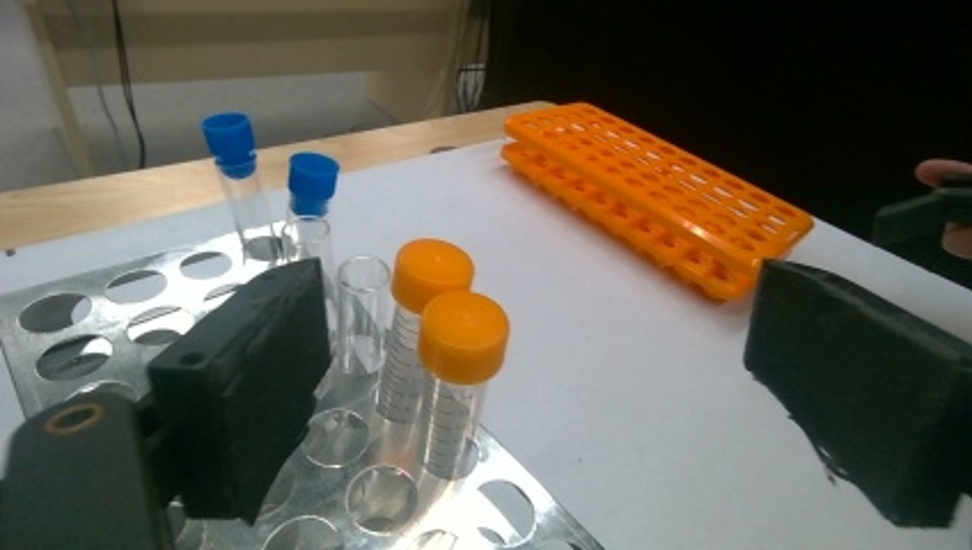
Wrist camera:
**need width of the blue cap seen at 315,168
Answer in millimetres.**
15 millimetres

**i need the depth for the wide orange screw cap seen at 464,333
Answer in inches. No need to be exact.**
4 inches

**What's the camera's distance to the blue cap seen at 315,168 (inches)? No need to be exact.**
6 inches

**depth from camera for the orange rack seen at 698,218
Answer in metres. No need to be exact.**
0.35 metres

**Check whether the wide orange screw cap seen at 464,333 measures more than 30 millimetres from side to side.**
nope

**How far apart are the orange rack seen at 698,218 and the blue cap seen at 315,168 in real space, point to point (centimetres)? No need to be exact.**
28 centimetres

